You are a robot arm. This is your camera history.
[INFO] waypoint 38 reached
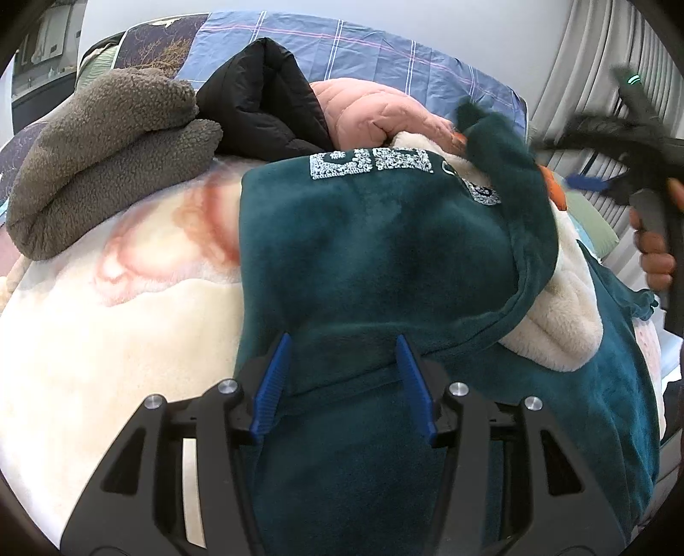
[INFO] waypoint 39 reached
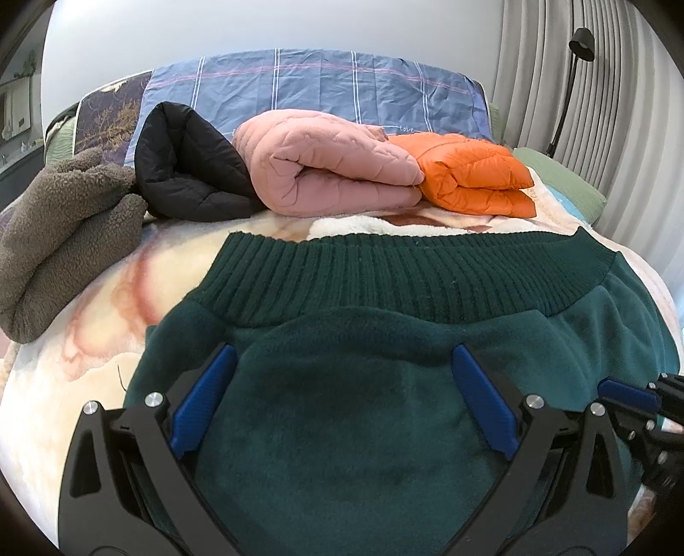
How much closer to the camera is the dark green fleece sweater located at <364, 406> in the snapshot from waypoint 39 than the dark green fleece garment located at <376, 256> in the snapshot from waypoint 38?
47 millimeters.

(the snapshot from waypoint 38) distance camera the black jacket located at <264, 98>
254 millimeters.

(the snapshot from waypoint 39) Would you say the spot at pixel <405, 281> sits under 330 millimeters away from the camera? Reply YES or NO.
YES.

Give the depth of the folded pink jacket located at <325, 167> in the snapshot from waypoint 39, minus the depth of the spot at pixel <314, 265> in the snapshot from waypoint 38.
130 millimeters.

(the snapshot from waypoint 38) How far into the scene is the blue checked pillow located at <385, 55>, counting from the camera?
768 millimeters.

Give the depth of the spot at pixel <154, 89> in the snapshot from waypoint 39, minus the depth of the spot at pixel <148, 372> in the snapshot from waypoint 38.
548 millimeters.

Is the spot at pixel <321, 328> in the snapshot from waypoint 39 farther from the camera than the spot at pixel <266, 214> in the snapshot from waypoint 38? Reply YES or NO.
NO.

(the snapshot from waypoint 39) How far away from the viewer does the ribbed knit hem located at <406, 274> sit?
161 millimeters.

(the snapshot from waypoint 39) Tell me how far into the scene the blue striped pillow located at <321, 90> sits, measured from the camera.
828 millimeters.

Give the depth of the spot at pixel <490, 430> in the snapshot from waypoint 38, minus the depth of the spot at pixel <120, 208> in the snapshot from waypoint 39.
-148 millimeters.

